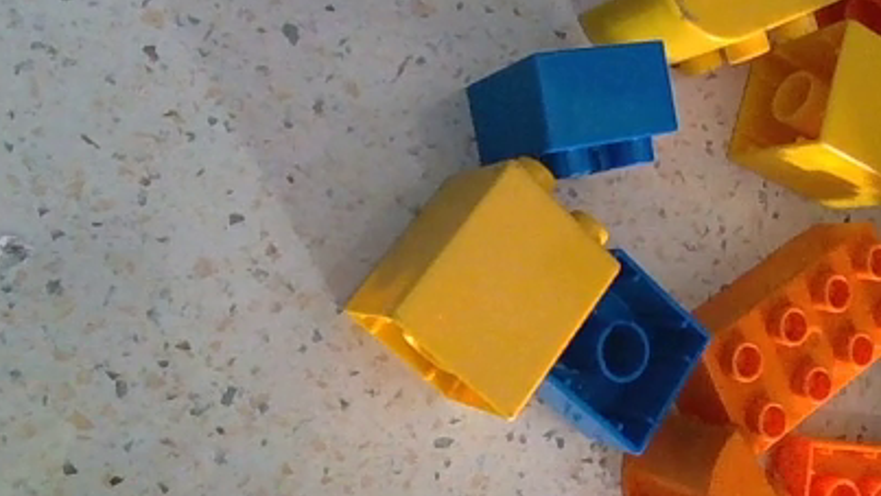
Judging by the image, which way, down or up, should the blue brick seen at (589, 110) go to reach the yellow brick seen at (497, 274)?

down

Does the blue brick seen at (589, 110) span more than 1.1 cm in width? Reply YES or NO.

YES.

